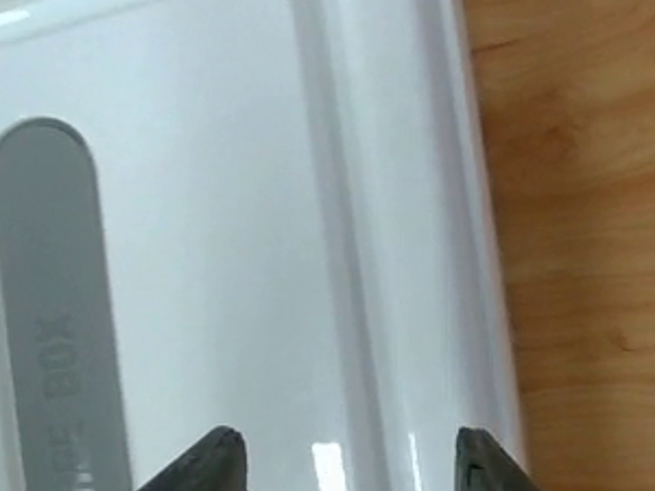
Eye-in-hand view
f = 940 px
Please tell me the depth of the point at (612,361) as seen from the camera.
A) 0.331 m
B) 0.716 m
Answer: A
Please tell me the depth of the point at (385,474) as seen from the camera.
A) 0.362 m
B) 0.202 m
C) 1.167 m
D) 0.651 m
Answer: B
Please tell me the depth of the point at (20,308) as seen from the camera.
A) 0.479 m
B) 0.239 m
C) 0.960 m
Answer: B
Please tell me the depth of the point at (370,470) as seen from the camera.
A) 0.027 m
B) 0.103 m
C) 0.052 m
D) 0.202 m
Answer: D
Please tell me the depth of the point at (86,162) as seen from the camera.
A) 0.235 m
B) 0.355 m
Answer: A
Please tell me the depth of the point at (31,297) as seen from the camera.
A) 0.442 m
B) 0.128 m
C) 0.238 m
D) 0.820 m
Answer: C
